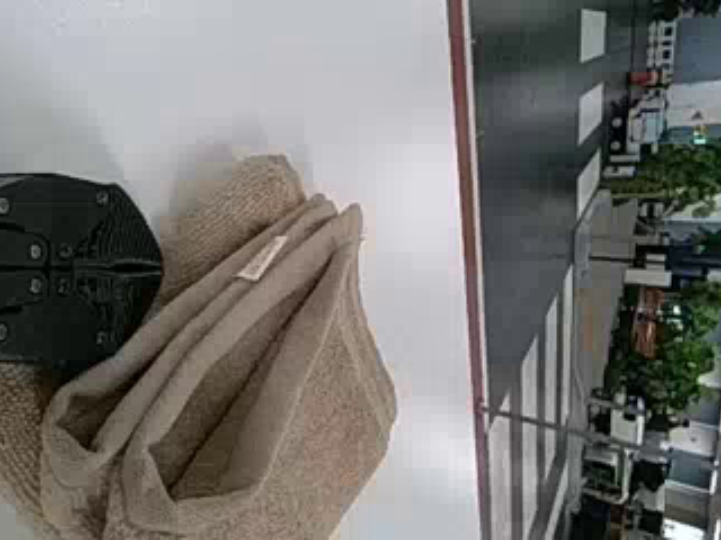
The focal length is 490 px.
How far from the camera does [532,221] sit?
4.04 m

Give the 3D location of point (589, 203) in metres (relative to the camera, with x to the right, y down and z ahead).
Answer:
(2.676, -0.785, 6.009)

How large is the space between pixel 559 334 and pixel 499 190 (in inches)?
97.76

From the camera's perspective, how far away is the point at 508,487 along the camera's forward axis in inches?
156.15

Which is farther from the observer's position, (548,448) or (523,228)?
(548,448)

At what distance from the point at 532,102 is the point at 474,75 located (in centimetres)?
119.7

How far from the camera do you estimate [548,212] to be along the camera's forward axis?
4430mm

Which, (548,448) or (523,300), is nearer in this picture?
(523,300)

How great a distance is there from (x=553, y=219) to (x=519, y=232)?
1.04 metres

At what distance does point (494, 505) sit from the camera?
370.1cm

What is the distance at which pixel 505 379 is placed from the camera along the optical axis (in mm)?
3717

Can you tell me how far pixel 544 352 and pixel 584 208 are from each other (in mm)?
2047

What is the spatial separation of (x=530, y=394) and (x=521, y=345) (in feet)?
2.04

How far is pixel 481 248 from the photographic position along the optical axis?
3.08m

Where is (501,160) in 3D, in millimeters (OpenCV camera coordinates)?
(908, -713, 3273)

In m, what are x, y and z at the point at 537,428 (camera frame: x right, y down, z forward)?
(1.607, 1.458, 4.635)

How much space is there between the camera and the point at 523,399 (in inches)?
164.36

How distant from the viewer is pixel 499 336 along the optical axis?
351.9 cm

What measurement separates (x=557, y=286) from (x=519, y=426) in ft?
4.99

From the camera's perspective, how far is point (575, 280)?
5633mm
